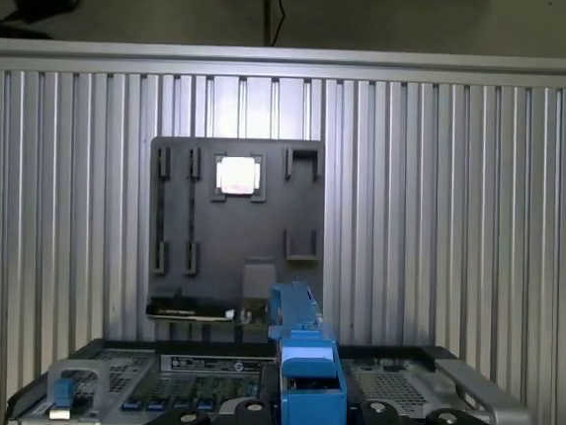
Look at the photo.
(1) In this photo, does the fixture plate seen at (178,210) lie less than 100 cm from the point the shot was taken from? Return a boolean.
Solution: True
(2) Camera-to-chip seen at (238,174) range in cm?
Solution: 44.4 cm
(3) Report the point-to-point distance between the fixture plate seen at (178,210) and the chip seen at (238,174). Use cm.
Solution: 8.2 cm
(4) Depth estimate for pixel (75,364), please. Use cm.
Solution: 31.5 cm
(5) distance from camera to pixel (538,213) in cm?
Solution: 48.7 cm
